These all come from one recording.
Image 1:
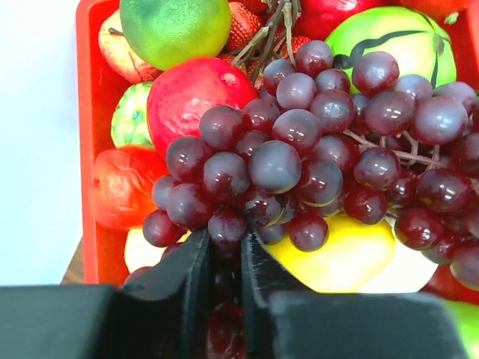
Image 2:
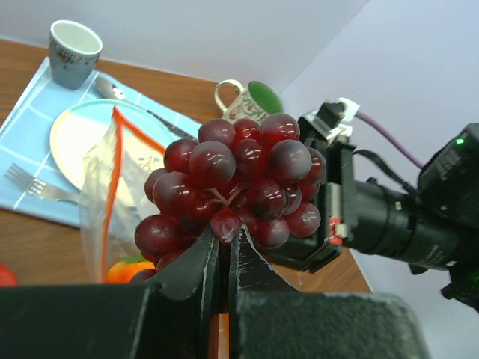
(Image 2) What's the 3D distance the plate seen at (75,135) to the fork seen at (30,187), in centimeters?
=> 10.7 centimeters
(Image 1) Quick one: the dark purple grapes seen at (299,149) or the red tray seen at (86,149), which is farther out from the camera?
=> The red tray
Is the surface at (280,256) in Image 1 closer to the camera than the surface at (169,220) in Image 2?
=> No
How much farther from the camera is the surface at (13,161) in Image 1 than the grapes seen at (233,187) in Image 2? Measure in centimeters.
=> 11.3 centimeters
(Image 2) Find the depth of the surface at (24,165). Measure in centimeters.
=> 38.1 centimeters
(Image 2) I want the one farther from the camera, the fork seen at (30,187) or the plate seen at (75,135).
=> The plate
